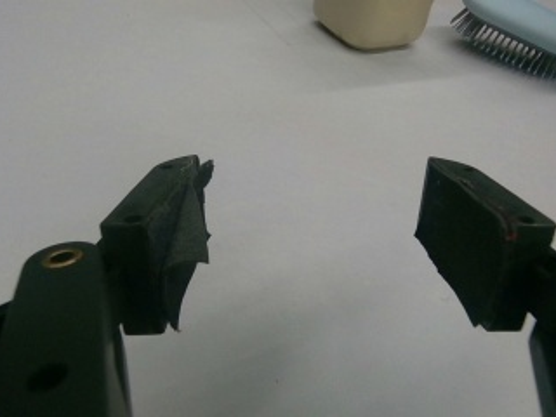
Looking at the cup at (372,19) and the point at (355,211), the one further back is the cup at (372,19).
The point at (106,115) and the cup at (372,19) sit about twenty-one centimetres from each other.
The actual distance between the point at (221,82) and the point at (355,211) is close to thirteen centimetres.
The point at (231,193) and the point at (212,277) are five centimetres apart.
